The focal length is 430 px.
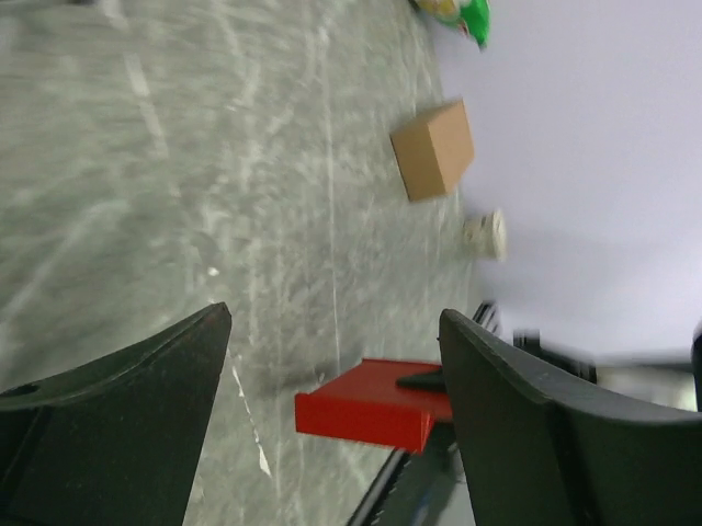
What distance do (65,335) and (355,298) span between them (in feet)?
0.873

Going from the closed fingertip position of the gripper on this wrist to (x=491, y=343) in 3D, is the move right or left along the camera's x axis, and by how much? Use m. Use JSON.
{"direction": "right", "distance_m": 0.042}

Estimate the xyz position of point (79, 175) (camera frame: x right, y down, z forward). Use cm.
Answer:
(-13.7, -4.6, 21.6)

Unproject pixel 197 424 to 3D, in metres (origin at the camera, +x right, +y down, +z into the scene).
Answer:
(-0.043, 0.045, 0.121)

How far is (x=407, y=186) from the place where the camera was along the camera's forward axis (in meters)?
0.557

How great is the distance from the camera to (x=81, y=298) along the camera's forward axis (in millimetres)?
211

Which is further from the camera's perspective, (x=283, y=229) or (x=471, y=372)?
(x=283, y=229)

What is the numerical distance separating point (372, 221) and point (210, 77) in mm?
230

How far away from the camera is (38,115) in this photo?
0.203 meters

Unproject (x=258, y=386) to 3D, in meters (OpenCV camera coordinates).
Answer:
(-0.065, 0.086, 0.306)

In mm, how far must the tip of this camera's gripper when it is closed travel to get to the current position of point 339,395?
131

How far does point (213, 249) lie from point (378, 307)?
22.9cm

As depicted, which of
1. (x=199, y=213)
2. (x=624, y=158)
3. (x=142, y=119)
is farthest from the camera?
(x=624, y=158)

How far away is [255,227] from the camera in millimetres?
318

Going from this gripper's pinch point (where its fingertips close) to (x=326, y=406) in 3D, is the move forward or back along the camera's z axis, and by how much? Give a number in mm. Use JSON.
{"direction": "forward", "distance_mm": 108}

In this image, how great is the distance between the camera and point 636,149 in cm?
66.5

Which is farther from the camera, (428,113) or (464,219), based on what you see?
(464,219)

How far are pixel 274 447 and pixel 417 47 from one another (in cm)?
59.7

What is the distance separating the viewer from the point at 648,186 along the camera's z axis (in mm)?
673

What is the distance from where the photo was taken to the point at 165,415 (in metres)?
0.098

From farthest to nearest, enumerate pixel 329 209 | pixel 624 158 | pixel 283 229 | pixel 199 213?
pixel 624 158 > pixel 329 209 > pixel 283 229 > pixel 199 213

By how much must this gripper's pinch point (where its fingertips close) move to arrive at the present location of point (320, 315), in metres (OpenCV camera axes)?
(-0.019, 0.026, 0.228)

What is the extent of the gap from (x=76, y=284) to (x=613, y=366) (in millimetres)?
303

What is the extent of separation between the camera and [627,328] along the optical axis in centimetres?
75.5

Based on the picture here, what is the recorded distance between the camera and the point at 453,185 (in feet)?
1.846

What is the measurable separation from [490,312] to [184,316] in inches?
27.69
